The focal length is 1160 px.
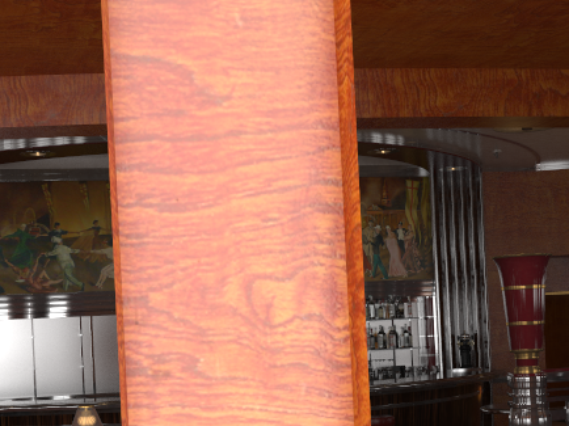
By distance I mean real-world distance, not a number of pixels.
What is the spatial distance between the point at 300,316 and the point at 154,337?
27 centimetres

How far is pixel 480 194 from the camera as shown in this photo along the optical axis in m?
14.9

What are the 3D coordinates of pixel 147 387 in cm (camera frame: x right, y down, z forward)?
(-25, 32, 212)

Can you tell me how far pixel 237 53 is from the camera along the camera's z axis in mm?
2202

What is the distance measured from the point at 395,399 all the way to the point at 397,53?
309 inches

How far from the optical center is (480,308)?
1472 cm

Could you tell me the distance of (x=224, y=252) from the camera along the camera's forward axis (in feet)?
7.08

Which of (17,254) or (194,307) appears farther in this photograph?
(17,254)

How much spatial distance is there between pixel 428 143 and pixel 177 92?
10.8 m

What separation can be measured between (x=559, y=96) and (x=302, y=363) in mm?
3114

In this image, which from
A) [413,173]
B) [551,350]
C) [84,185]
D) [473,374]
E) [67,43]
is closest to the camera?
[67,43]

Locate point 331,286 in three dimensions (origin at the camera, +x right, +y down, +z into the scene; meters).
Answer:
(0.09, 0.14, 2.17)

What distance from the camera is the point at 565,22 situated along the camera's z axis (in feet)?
13.8

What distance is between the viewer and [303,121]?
2.20m

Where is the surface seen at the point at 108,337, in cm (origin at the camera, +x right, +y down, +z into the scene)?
(-214, 151, 1406)

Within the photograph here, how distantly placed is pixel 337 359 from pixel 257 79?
0.54 metres

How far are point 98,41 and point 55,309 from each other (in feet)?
32.5

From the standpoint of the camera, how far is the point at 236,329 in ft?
7.03

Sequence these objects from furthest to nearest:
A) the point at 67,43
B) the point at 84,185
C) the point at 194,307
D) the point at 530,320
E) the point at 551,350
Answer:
the point at 551,350
the point at 84,185
the point at 530,320
the point at 67,43
the point at 194,307

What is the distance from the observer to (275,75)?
2.20 metres

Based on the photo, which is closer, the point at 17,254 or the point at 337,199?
the point at 337,199

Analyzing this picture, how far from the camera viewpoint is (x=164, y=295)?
2137 millimetres

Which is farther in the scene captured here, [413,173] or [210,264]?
[413,173]
